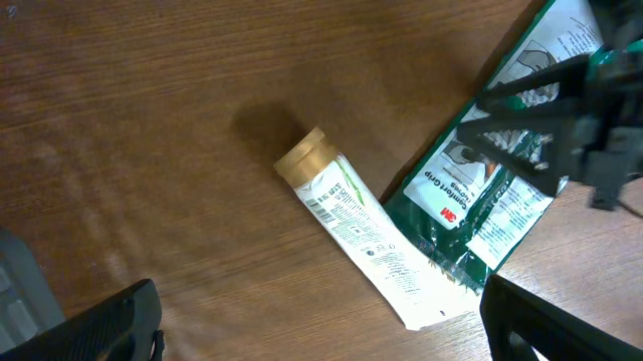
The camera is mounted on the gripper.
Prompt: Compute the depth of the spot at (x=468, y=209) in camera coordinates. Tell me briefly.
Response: The depth is 12 inches.

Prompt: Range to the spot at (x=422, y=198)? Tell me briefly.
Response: Roughly 12 inches.

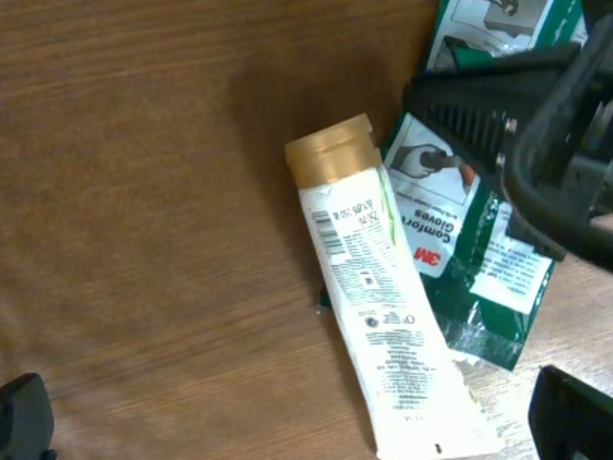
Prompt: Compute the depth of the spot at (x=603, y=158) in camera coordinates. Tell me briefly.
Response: The depth is 7 inches.

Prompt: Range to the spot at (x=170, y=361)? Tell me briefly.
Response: Roughly 11 inches.

